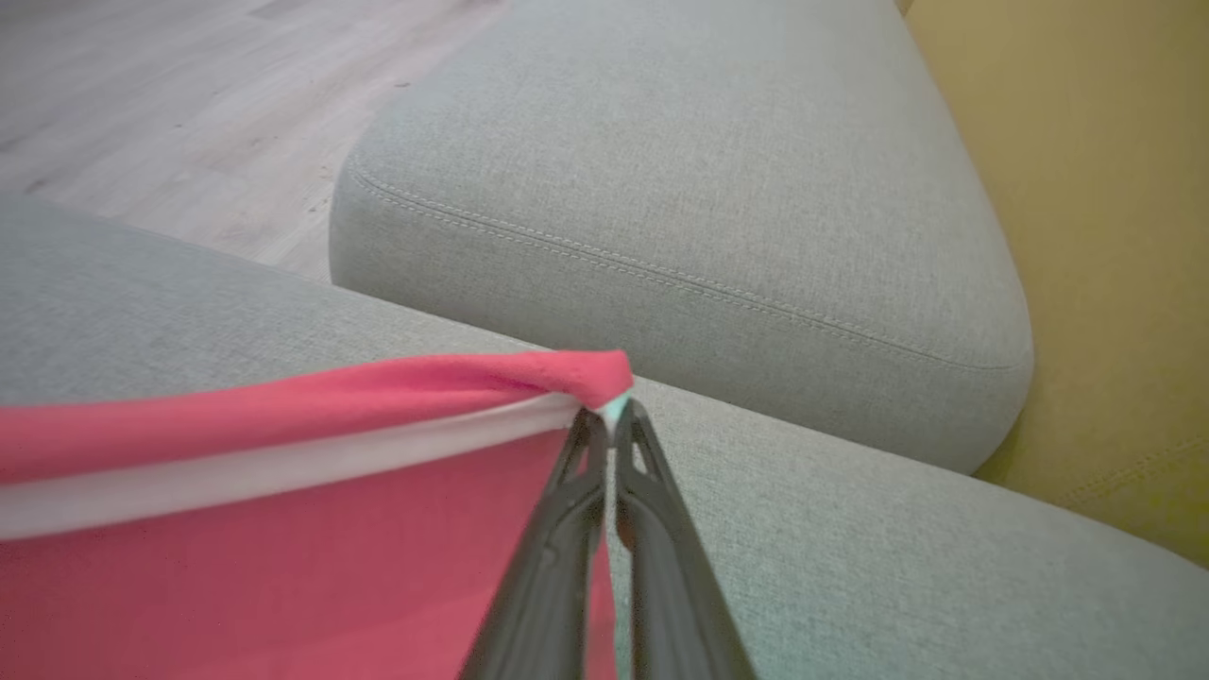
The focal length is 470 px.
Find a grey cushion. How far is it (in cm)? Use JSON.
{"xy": [665, 182], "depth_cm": 32.9}
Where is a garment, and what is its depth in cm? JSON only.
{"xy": [313, 569], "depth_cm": 15.8}
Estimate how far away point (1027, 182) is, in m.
0.43
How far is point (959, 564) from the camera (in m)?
0.18
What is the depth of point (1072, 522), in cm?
21.8
